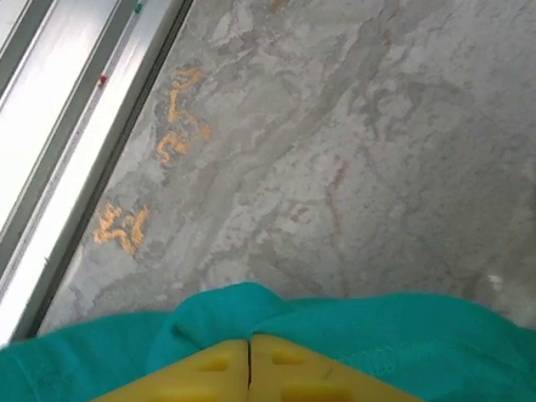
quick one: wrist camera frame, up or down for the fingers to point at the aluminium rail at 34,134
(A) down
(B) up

(B)

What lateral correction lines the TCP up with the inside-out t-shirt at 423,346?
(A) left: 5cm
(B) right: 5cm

(B)

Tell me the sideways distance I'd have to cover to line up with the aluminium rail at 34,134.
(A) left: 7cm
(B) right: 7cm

(A)

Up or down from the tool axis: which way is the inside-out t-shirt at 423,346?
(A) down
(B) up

(A)

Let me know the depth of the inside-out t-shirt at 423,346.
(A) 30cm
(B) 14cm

(B)

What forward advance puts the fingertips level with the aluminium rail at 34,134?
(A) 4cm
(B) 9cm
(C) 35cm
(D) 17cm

(B)

